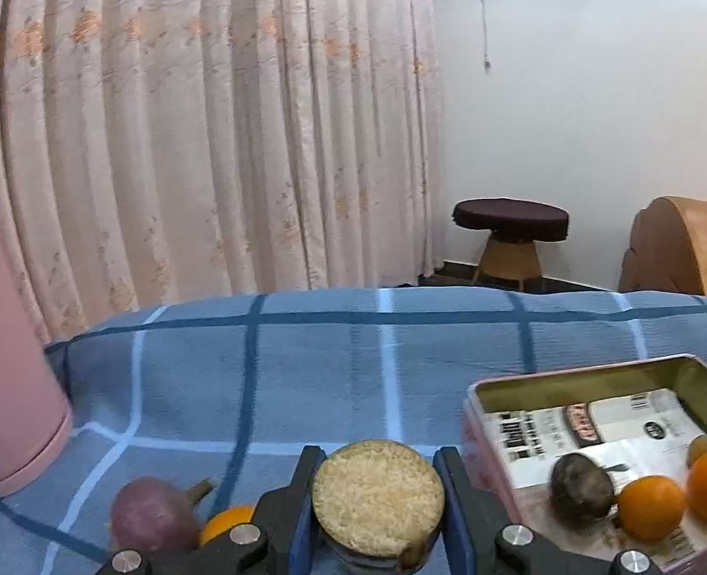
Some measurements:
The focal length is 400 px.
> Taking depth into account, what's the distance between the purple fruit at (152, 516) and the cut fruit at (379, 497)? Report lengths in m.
0.130
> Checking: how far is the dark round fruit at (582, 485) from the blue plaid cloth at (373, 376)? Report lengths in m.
0.163
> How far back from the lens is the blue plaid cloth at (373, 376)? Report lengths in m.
0.282
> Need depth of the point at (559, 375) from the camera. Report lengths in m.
0.228
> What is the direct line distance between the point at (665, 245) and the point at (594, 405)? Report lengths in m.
1.361
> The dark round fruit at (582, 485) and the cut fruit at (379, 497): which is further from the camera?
dark round fruit
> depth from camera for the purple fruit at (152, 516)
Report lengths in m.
0.148
